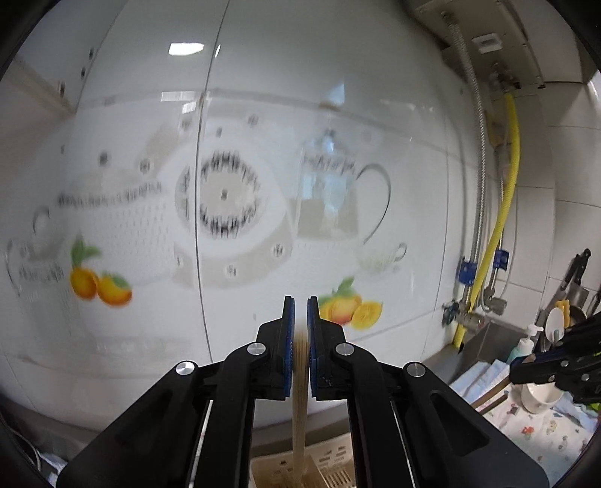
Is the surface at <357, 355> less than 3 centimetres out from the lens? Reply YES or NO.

NO

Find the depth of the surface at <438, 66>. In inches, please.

Looks like 10.3 inches.

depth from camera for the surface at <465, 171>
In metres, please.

Depth: 0.311 metres.

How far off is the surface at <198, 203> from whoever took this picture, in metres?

It's roughly 0.162 metres from the lens.

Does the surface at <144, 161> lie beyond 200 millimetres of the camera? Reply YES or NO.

NO

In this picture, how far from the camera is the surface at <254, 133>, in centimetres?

It's about 17.0 centimetres away.

